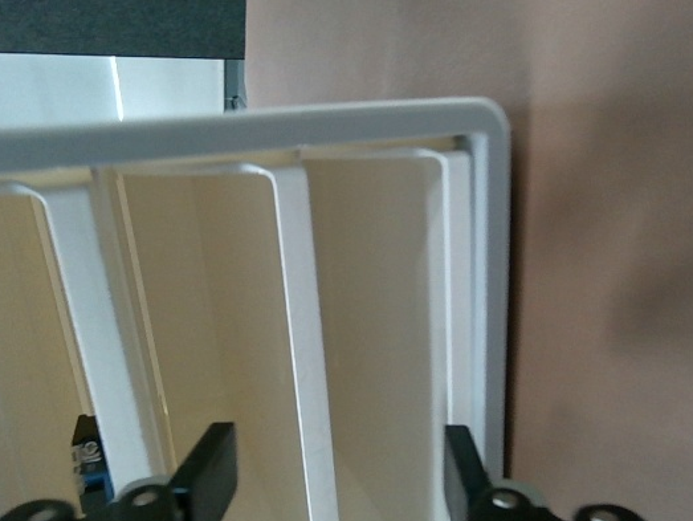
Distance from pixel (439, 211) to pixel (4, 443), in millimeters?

237 mm

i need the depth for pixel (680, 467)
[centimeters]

15.5 cm

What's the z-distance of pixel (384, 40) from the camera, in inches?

11.7 in

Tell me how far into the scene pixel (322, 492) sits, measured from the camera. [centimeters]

20.9 cm

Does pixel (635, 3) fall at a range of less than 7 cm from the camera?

no

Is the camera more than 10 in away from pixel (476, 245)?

no

